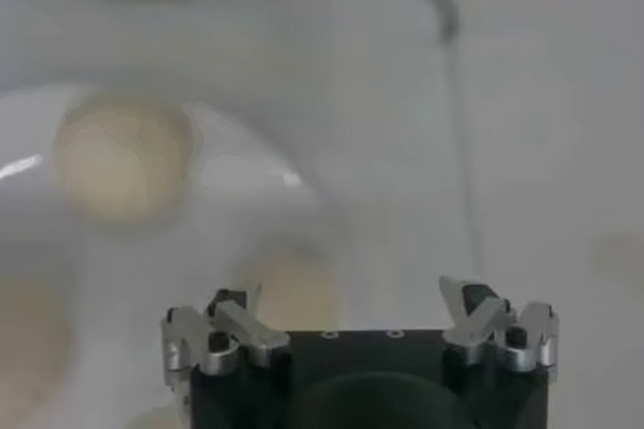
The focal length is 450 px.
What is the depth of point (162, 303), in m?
0.316
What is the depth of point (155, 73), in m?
0.355
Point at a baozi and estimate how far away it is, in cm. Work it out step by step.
Position in the image: (124, 162)
Edge pixels: (122, 93), (122, 225)
Size in pixels = 225 − 93 = 132 px
True size ≈ 9.7 cm
Distance from the camera = focal length × true size / size in pixels = 450 × 9.7 / 132 = 33.1 cm
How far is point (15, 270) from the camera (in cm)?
27.3
